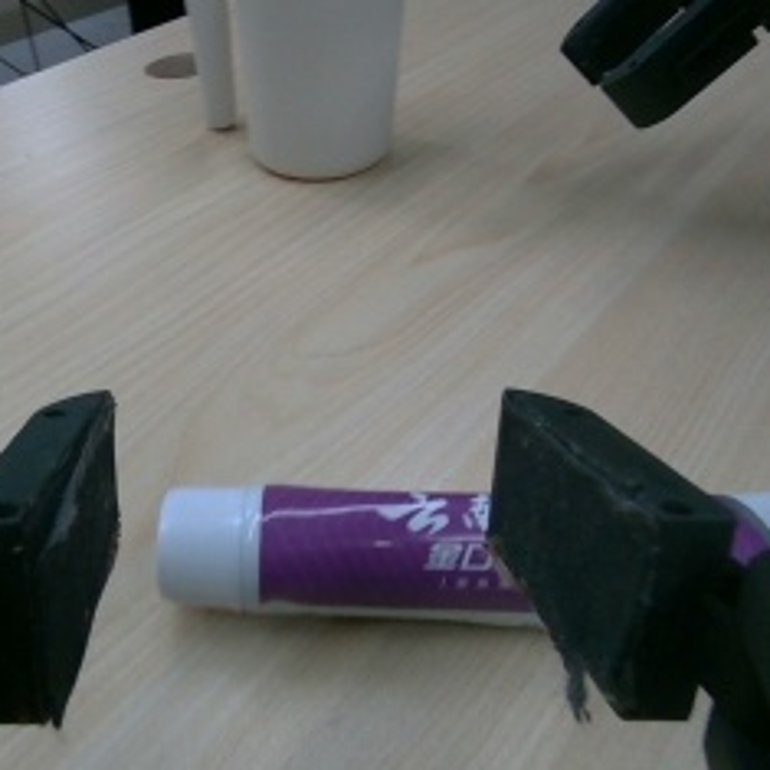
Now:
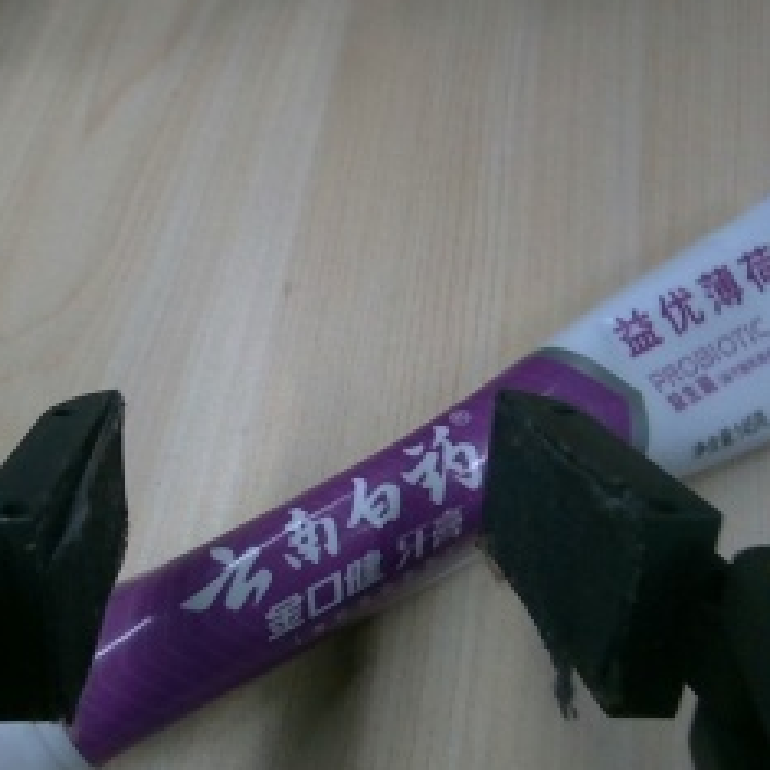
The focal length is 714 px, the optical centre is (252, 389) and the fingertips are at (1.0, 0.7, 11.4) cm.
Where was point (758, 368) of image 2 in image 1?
out of view
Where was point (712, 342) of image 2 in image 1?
out of view
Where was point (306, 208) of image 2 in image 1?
[557, 367]
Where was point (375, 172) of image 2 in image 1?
[623, 365]
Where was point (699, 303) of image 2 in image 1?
out of view
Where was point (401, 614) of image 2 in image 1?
[489, 639]
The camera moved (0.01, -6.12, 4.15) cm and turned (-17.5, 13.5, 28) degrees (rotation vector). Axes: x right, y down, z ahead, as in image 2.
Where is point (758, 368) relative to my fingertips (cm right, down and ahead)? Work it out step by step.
Match in image 1: out of view, so can't triangulate
Depth ≈ 13.0 cm
Right of the camera = (x - centre x) · depth / focal length = (758 - 252) · 13.0 / 714 = 9.2 cm
Down from the camera = (y - centre y) · depth / focal length = (368 - 389) · 13.0 / 714 = -0.4 cm
From the fingertips = (right, down, depth) - fingertips = (9.2, -0.4, 13.0) - (1.0, 0.7, 11.4) = (8.2, -1.1, 1.6) cm
If I closed now, would that point be between the fingertips? no
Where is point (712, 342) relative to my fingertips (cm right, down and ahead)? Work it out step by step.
Match in image 1: out of view, so can't triangulate
Depth ≈ 13.1 cm
Right of the camera = (x - centre x) · depth / focal length = (712 - 252) · 13.1 / 714 = 8.4 cm
Down from the camera = (y - centre y) · depth / focal length = (342 - 389) · 13.1 / 714 = -0.9 cm
From the fingertips = (right, down, depth) - fingertips = (8.4, -0.9, 13.1) - (1.0, 0.7, 11.4) = (7.4, -1.6, 1.7) cm
If I closed now, would that point be between the fingertips? no
